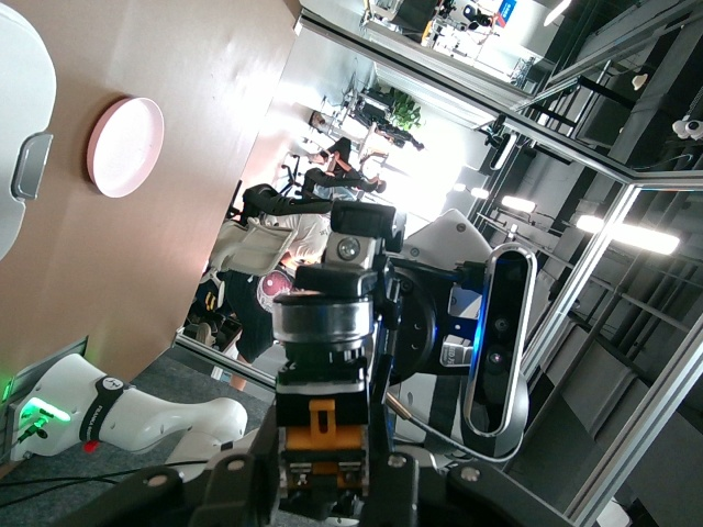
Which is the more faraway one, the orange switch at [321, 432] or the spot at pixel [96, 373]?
The spot at pixel [96, 373]
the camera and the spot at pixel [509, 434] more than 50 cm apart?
No
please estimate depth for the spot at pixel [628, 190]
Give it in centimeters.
~133.4 cm
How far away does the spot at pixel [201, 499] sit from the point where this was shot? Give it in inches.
~4.2 in
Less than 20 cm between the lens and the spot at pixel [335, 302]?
Yes
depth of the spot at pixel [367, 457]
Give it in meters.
~0.131 m
